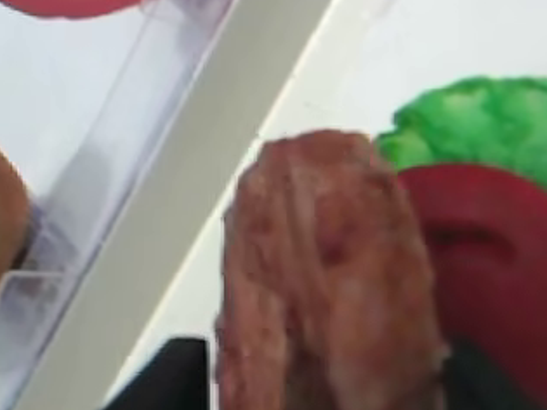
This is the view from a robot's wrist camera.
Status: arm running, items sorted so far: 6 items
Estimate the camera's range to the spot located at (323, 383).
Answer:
10.1 centimeters.
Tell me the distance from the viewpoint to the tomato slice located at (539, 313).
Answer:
14.3 centimeters.
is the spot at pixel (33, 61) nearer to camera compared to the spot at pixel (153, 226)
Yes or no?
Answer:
No.
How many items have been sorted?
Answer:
6 items
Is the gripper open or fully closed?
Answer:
Open, around the brown item
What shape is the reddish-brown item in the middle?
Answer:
Long with a rounded end
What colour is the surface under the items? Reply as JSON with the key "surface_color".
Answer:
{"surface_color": "white"}
